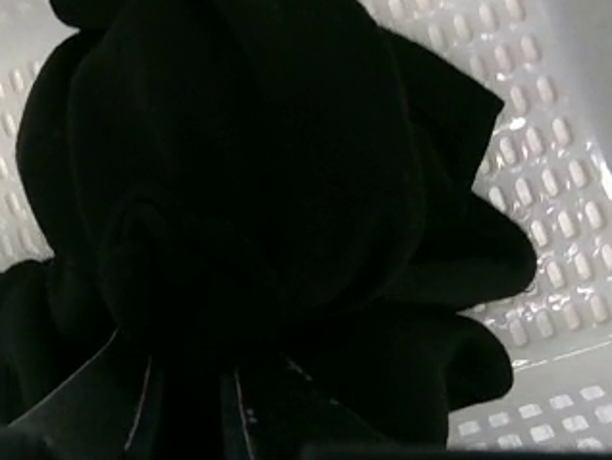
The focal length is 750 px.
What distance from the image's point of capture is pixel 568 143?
0.279m

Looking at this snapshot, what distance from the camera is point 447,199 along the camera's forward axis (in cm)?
26.4

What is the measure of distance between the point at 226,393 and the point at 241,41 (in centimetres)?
9.1

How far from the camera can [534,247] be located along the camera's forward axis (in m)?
0.279

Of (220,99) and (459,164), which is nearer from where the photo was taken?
(220,99)

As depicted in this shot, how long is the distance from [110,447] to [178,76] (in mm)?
98

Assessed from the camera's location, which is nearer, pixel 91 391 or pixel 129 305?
pixel 91 391

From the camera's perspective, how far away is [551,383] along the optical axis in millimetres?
284

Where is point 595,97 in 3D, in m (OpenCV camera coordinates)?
(0.099, -0.046, 0.274)

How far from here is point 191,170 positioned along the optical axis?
5.80 inches

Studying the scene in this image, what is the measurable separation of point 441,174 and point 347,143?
0.114 meters

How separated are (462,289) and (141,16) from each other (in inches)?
5.95

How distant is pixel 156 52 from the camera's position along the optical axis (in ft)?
0.506

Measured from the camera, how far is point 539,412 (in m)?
0.284

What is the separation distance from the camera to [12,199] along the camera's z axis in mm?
300

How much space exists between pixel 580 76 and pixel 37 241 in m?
0.215

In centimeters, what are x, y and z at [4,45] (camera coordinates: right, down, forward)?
(-12.4, -7.6, 29.4)

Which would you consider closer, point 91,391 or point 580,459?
point 580,459

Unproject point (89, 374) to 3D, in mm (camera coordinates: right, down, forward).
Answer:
(-28, 19, 95)

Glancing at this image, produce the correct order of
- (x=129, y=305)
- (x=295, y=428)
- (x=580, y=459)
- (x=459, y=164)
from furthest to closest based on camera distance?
(x=459, y=164), (x=129, y=305), (x=295, y=428), (x=580, y=459)

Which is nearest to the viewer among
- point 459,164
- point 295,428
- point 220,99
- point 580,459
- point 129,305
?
point 580,459

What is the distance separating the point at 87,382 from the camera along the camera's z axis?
92 mm

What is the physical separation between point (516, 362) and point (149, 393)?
218 mm
